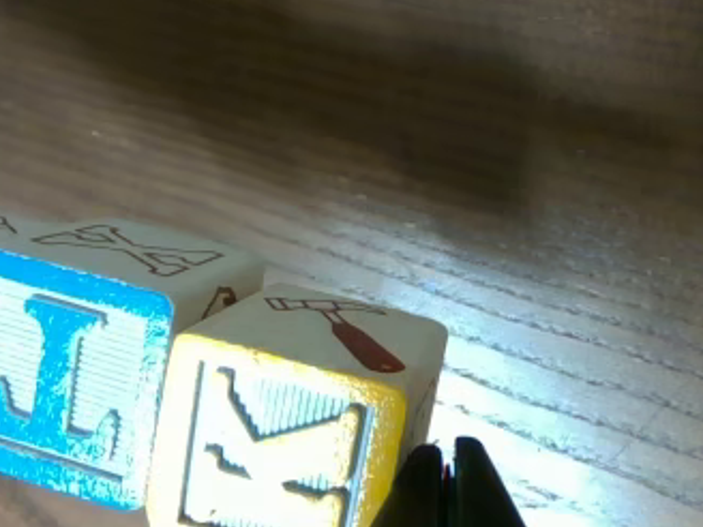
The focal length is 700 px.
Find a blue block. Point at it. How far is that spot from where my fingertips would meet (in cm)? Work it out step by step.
Where the fingertips would meet: at (427, 501), depth ~ 9.5 cm
Blue block: at (61, 330), depth ~ 8.9 cm
Forward = object depth - fingertip depth = 8.9 - 9.5 = -0.6 cm
Right of the fingertips ~ -4.7 cm
Down from the fingertips ~ -2.4 cm
Straight-line distance = sqrt(forward**2 + right**2 + down**2) = sqrt((-0.6)**2 + (-4.7)**2 + (-2.4)**2) = 5.3 cm
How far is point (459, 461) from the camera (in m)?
0.089
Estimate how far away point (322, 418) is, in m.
0.082
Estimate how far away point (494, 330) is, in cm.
15.9
